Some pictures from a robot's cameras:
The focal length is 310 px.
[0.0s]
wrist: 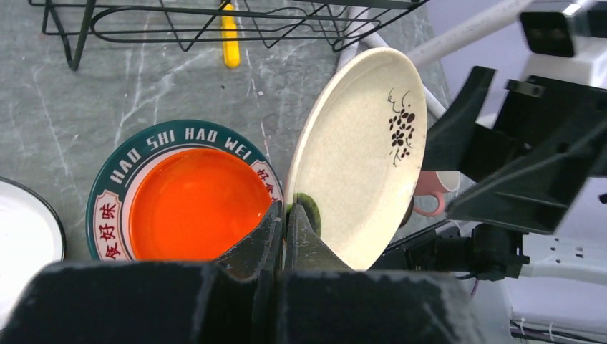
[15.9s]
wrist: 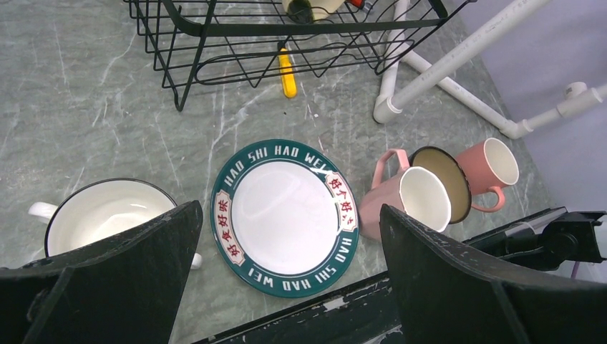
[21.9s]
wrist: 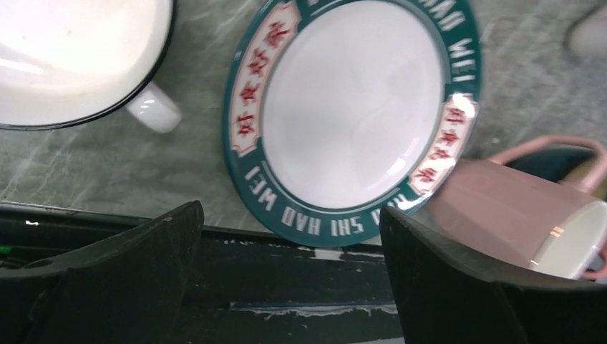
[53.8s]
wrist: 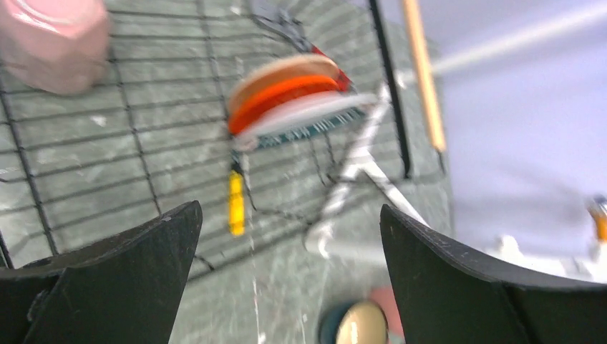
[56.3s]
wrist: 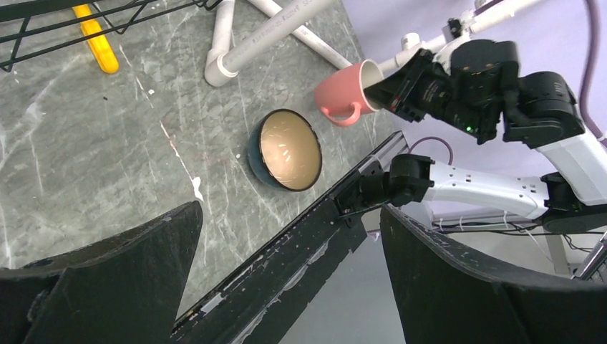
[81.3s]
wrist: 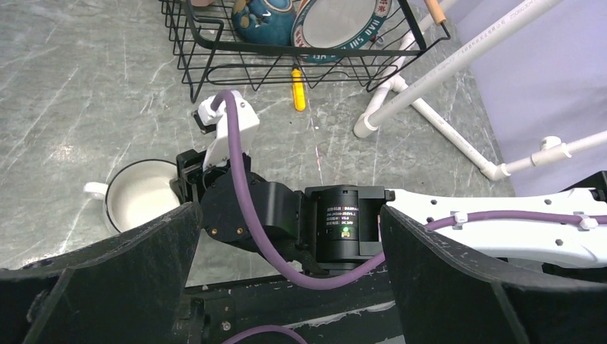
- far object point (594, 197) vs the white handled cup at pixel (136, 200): The white handled cup at pixel (136, 200).
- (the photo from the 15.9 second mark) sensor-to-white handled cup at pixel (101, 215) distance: 29.0 centimeters.
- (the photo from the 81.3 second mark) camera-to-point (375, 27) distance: 61.9 centimeters.
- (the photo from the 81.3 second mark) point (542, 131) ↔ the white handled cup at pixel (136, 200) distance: 93.0 centimeters.
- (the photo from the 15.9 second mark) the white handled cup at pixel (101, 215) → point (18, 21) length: 25.4 centimeters.
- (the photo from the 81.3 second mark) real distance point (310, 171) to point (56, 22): 44.0 centimeters.
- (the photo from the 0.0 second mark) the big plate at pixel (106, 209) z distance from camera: 26.6 centimeters.
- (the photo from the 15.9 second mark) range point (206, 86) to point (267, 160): 13.4 centimeters.
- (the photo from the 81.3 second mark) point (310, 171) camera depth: 55.0 centimeters.
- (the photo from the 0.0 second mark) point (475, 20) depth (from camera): 31.5 centimeters.
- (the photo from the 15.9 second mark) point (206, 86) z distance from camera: 42.3 centimeters.
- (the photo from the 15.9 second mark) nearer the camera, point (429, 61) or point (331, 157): Point (331, 157).
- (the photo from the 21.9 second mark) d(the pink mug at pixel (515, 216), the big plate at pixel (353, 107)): 13.5 centimeters.
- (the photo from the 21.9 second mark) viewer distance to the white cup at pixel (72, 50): 14.2 centimeters.
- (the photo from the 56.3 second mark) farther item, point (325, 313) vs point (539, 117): Point (325, 313).
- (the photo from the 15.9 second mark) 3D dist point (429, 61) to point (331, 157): 40.6 centimeters.
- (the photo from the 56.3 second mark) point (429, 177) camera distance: 54.4 centimeters.
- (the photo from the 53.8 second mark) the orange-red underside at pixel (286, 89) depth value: 33.1 centimeters.
